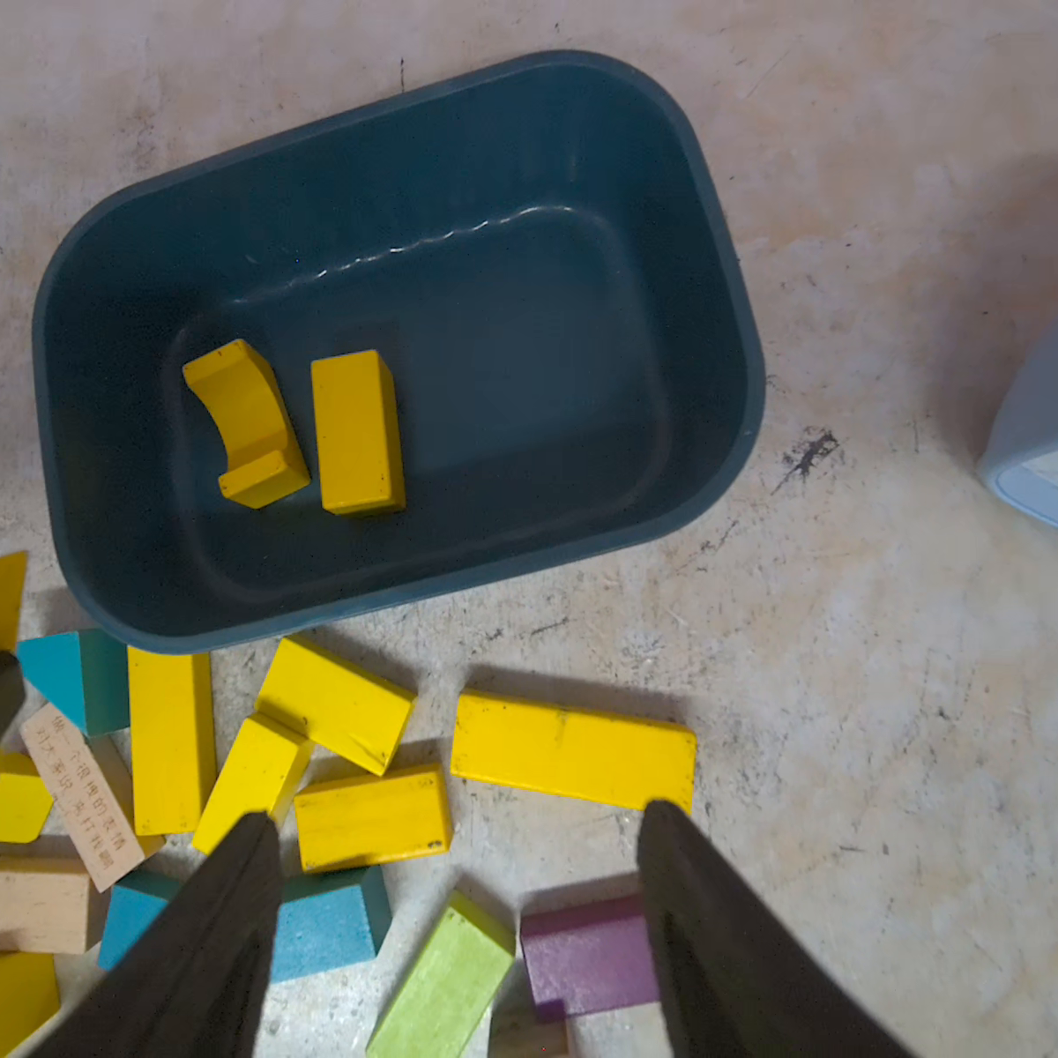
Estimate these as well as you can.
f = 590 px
<question>For this image, determine the depth of the dark teal rectangular plastic bin near column 485, row 229. Answer in mm.</question>
<answer>267 mm.</answer>
<question>distance from camera to the yellow brick near column 344, row 707 in mm?</question>
<answer>239 mm.</answer>
<question>Which is largest, the yellow brick near column 344, row 707 or the small yellow block near column 538, row 747?</question>
<answer>The small yellow block.</answer>
<question>Please tell me the depth of the small yellow block near column 538, row 747 as seen from the camera. Answer in mm.</question>
<answer>228 mm.</answer>
